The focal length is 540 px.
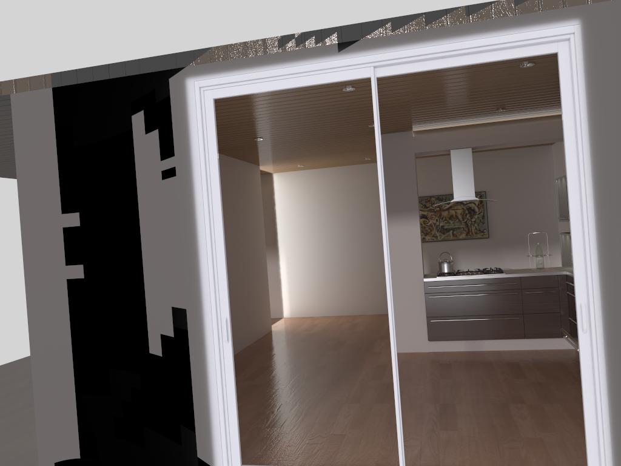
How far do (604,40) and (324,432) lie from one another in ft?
10.7

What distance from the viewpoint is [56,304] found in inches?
148

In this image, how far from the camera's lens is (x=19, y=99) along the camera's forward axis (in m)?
3.78

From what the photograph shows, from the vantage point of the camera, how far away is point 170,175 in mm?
3528

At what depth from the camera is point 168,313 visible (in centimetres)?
355

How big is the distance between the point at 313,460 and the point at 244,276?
4.29 meters

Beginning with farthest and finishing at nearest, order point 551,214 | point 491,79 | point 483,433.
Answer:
1. point 551,214
2. point 491,79
3. point 483,433

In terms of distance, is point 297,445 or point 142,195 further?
point 297,445

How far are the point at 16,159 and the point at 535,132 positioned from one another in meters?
5.32

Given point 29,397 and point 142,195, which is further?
point 29,397

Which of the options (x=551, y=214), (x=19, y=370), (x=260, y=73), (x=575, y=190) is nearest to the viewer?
(x=575, y=190)

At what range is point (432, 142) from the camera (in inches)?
256

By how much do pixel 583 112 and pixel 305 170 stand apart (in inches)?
280

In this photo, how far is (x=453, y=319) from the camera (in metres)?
6.40

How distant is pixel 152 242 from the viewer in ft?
11.7

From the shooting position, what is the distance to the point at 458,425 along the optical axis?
13.6ft

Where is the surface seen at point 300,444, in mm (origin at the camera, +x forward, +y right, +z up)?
(4006, -75, -1574)

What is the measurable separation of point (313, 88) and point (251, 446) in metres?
2.79

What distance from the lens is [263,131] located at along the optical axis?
5902 mm

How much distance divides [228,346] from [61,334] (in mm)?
1226

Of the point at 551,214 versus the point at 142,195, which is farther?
the point at 551,214

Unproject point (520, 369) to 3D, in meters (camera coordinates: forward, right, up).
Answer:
(5.54, 2.16, -1.40)

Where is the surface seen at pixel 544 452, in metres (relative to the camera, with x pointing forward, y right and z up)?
(3.57, 1.56, -1.45)
